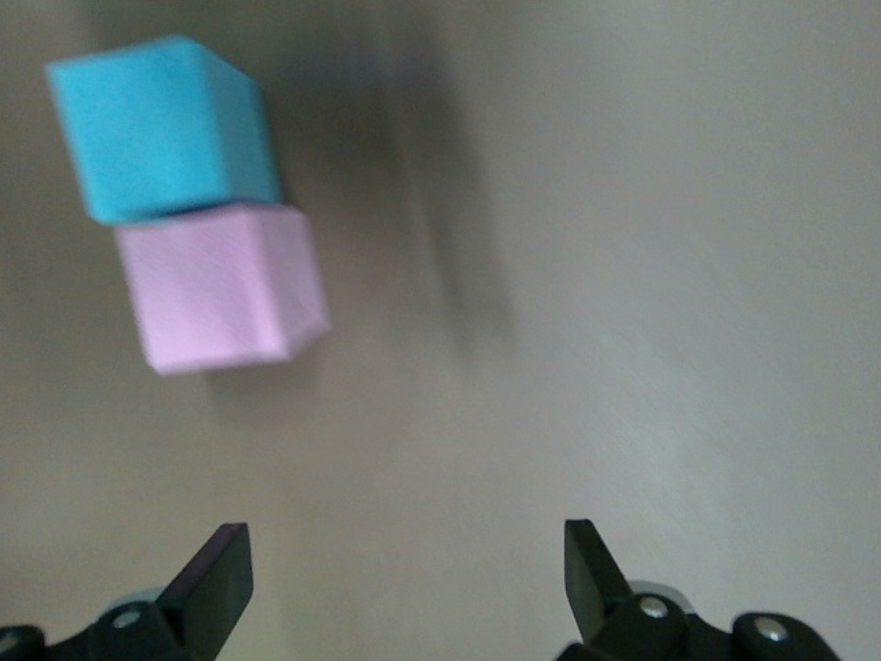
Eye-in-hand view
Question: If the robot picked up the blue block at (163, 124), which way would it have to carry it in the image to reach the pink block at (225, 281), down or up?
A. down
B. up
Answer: A

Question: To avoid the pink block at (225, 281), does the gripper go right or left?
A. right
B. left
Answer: A

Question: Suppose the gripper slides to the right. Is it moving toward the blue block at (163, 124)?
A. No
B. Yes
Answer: A

